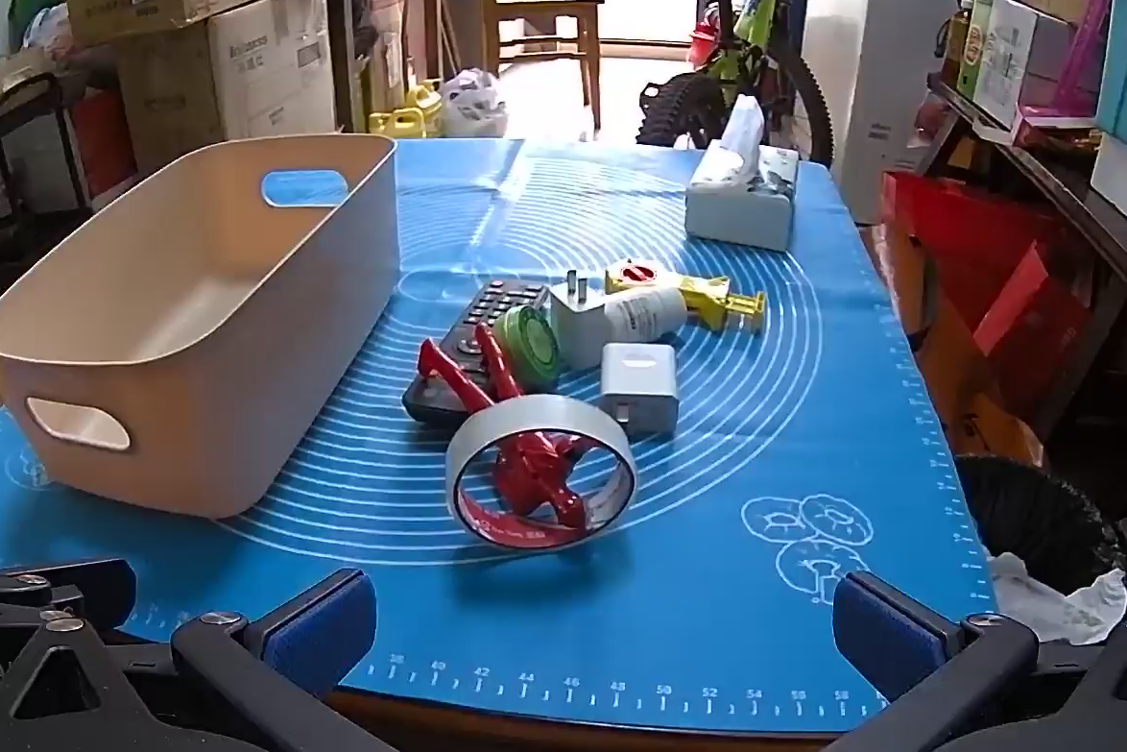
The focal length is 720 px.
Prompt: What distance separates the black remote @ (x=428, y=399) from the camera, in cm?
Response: 39.6 cm

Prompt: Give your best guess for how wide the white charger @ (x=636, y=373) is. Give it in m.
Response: 0.043 m

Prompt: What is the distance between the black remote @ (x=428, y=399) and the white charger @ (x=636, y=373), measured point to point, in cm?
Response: 12.0 cm

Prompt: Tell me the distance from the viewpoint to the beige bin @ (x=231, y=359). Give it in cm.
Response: 29.9 cm

